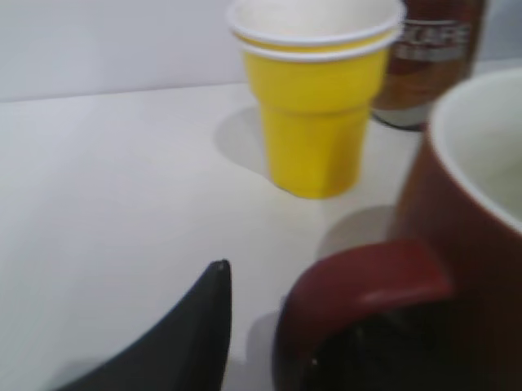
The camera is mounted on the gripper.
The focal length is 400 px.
Image vertical correction to aim the jaws at the red cup at [465, 245]:
Up
TCP lateral offset to the red cup at [465, 245]:
3.8 centimeters right
measured depth of the red cup at [465, 245]:
7.9 centimeters
